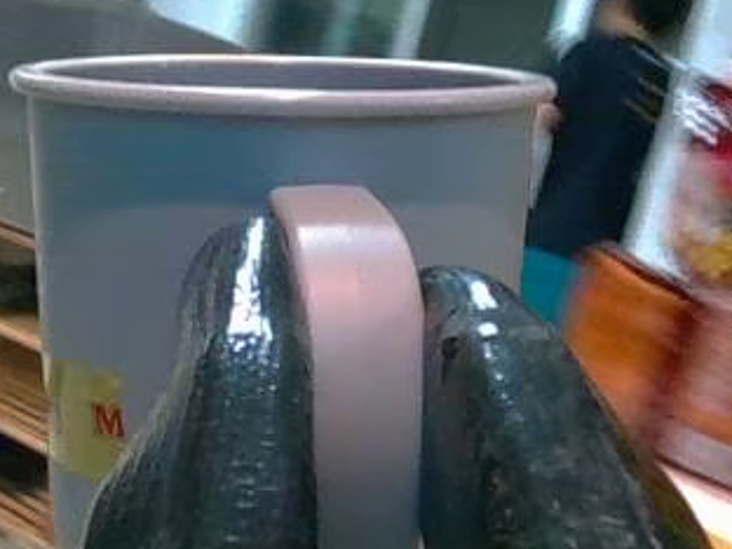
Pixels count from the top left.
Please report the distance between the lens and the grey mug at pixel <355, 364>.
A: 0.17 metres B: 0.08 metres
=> B
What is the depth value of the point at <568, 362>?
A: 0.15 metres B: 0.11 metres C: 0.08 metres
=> C
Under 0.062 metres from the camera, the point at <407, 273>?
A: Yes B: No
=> B
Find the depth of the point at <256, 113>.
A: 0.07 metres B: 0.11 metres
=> B
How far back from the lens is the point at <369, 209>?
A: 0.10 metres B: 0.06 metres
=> A
